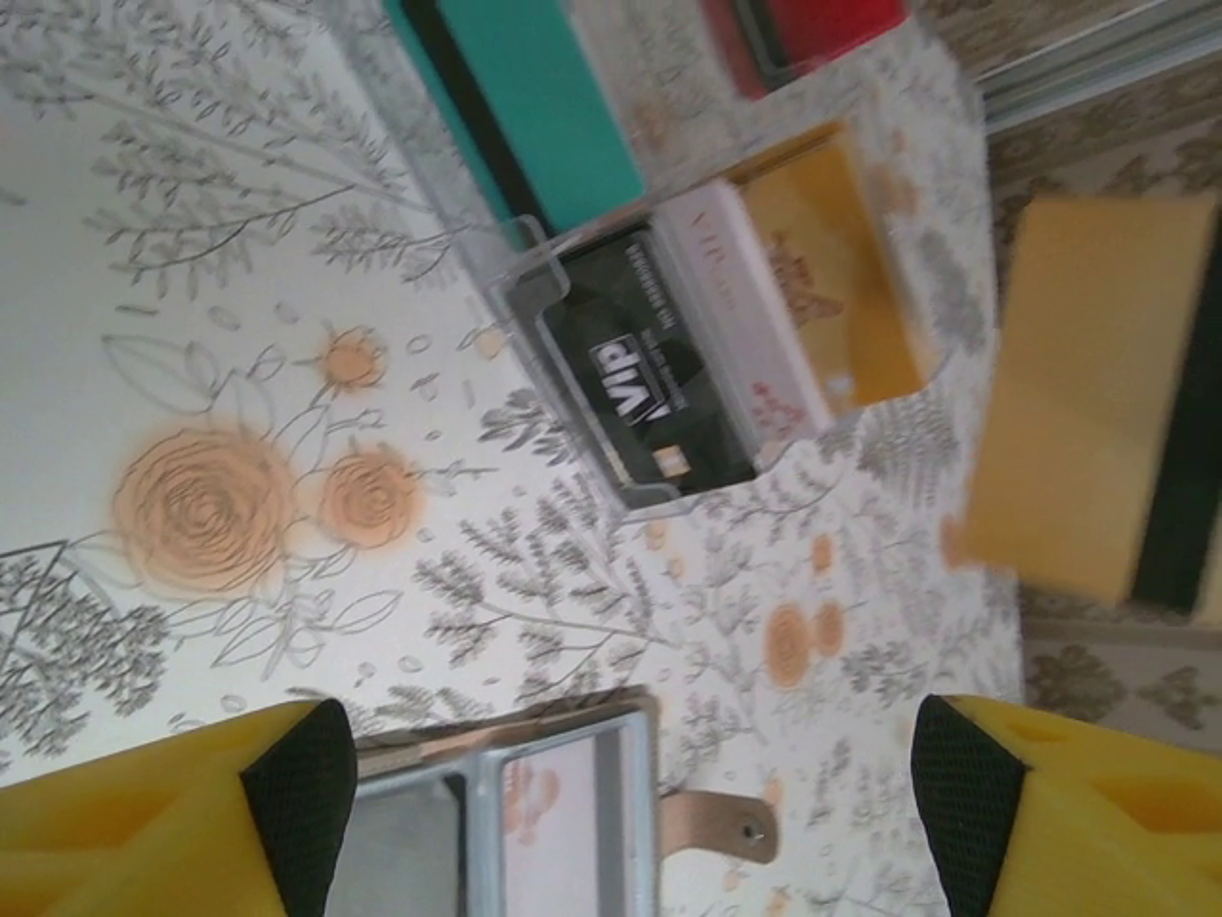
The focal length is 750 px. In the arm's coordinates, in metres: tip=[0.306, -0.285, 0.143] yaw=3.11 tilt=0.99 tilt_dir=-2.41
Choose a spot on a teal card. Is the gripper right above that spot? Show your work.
Teal card: pixel (526, 98)
Going straight down, the gripper lands at: (243, 663)
Error right in the image ≈ 0.055 m
Error up in the image ≈ 0.160 m
Image right, in the arm's axes = (cos(yaw), sin(yaw)) = (cos(3.11), sin(3.11)) = (-1.000, 0.032)
Image up, in the arm's axes = (-sin(yaw), cos(yaw)) = (-0.032, -1.000)
Move = error right × image right + error up × image up = 0.055 × (-1.000, 0.032) + 0.160 × (-0.032, -1.000) = (-0.060, -0.158) m
Target = tip + move = (0.306, -0.285) + (-0.060, -0.158) = (0.246, -0.443) m
Length of the move = √((-0.060)² + (-0.158)²) = 0.169 m
Lined up (within 0.02 m)? 0.169 ≥ 0.02, so no
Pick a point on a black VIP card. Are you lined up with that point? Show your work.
Black VIP card: pixel (650, 373)
Going straight down, the gripper lands at: (243, 663)
Error right in the image ≈ 0.106 m
Error up in the image ≈ 0.084 m
Image right, in the arm's axes = (cos(yaw), sin(yaw)) = (cos(3.11), sin(3.11)) = (-1.000, 0.032)
Image up, in the arm's axes = (-sin(yaw), cos(yaw)) = (-0.032, -1.000)
Move = error right × image right + error up × image up = 0.106 × (-1.000, 0.032) + 0.084 × (-0.032, -1.000) = (-0.109, -0.081) m
Target = tip + move = (0.306, -0.285) + (-0.109, -0.081) = (0.197, -0.366) m
Length of the move = √((-0.109)² + (-0.081)²) = 0.136 m
Lined up (within 0.02 m)? 0.136 ≥ 0.02, so no
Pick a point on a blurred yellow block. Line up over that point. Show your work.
Blurred yellow block: pixel (1098, 423)
Going straight down, the gripper lands at: (243, 663)
Error right in the image ≈ 0.114 m
Error up in the image ≈ 0.051 m
Image right, in the arm's axes = (cos(yaw), sin(yaw)) = (cos(3.11), sin(3.11)) = (-1.000, 0.032)
Image up, in the arm's axes = (-sin(yaw), cos(yaw)) = (-0.032, -1.000)
Move = error right × image right + error up × image up = 0.114 × (-1.000, 0.032) + 0.051 × (-0.032, -1.000) = (-0.116, -0.047) m
Target = tip + move = (0.306, -0.285) + (-0.116, -0.047) = (0.190, -0.332) m
Length of the move = √((-0.116)² + (-0.047)²) = 0.125 m
Lined up already (within 0.02 m)? 0.125 ≥ 0.02, so no
